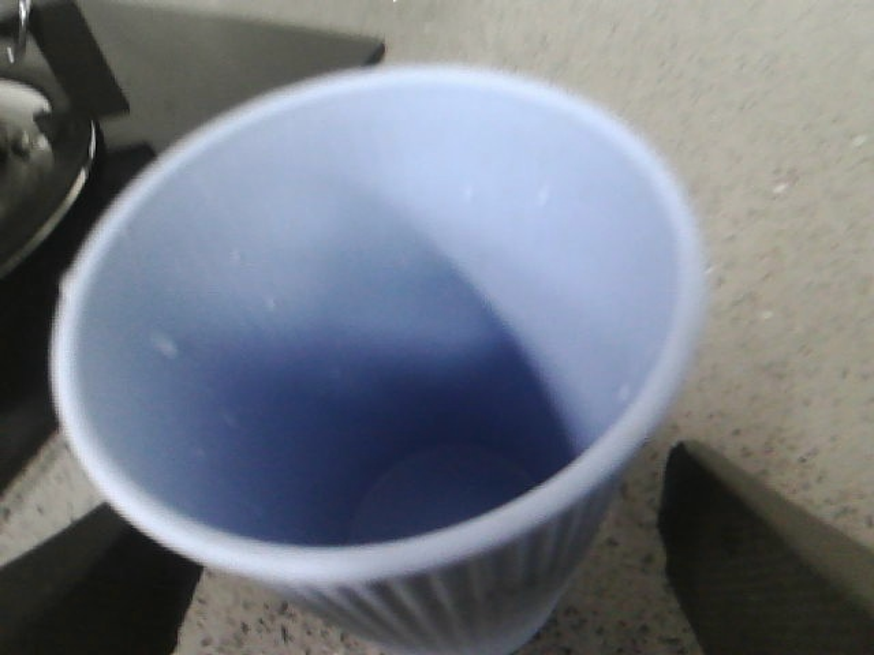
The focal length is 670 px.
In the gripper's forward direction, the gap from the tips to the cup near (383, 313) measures 3.1 cm.
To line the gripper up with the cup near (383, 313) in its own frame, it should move 1.2 cm left and 2.2 cm up.
